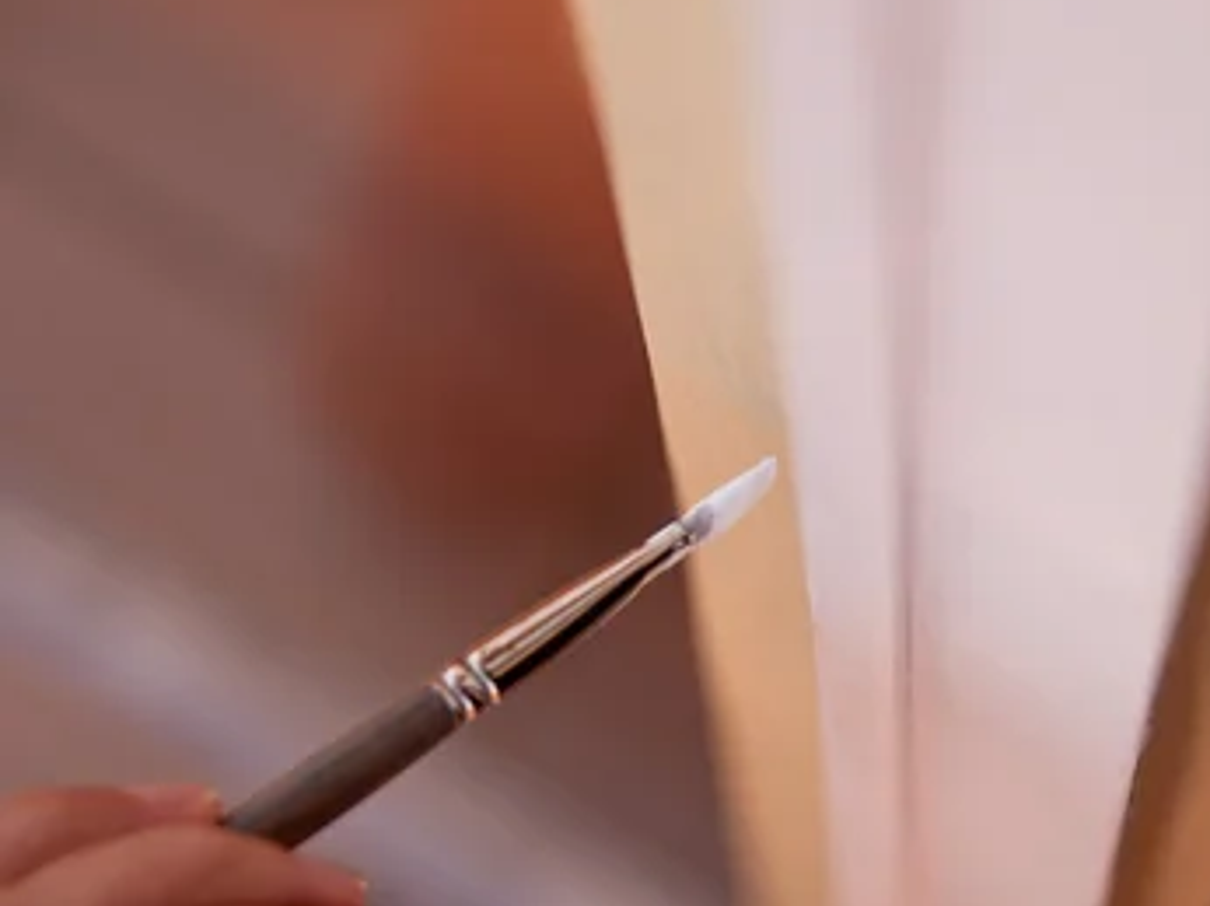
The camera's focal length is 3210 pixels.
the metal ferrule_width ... 0.5 cm
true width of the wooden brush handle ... 0.7 cm
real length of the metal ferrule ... 3.3 cm
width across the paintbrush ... 0.6 cm
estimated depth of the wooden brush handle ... 36.6 cm
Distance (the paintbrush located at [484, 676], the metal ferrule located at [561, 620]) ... 1.1 cm
